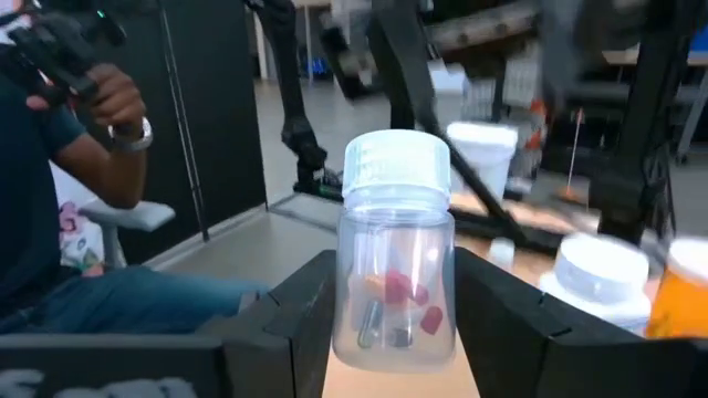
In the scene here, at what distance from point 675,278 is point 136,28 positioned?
7.041ft

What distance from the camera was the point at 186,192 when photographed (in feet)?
6.97

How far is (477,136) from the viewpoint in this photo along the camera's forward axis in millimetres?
2237

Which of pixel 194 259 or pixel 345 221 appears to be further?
pixel 194 259

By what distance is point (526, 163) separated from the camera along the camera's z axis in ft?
8.96

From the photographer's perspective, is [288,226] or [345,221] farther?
[288,226]

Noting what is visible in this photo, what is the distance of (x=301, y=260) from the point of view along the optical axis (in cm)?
207.2

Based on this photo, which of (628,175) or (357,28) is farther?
(628,175)

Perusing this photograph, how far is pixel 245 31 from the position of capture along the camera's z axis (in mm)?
2167

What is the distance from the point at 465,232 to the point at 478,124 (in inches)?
84.12

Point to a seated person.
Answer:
(27,194)

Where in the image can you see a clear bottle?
(395,265)

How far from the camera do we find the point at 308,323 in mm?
68

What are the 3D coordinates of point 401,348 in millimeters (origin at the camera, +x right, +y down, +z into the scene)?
(11, 37, 88)

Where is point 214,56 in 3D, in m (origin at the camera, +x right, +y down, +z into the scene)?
(-0.817, -0.834, 2.053)

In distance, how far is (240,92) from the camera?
225.0 centimetres

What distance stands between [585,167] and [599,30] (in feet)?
11.07

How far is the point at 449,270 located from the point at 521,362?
0.03m

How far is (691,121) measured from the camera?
3.09 m
